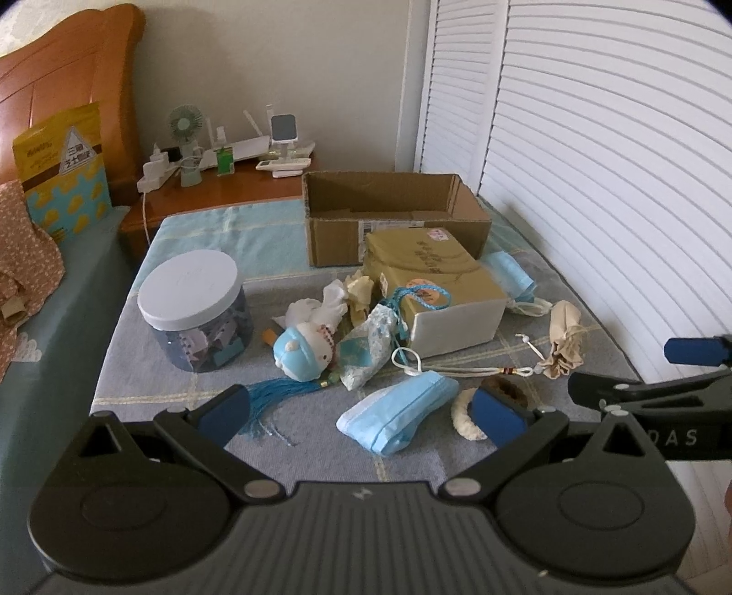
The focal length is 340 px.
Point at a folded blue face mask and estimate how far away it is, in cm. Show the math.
Pixel: (396, 412)
Opposite edges: (357, 442), (448, 377)
Span in the image = sqrt((448 - 357)**2 + (442 - 377)**2) = 112 px
Actual span ~ 8.1 cm
Depth = focal length * actual span / span in the image = 340 * 8.1 / 112 = 24.6 cm
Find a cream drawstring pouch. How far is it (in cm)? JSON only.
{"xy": [564, 341], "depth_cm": 25.3}
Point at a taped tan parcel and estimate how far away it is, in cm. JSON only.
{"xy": [438, 284], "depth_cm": 29.1}
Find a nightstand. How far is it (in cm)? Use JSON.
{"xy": [219, 182], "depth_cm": 74.9}
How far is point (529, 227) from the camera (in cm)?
49.9
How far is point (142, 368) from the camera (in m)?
0.283
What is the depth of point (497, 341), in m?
0.326
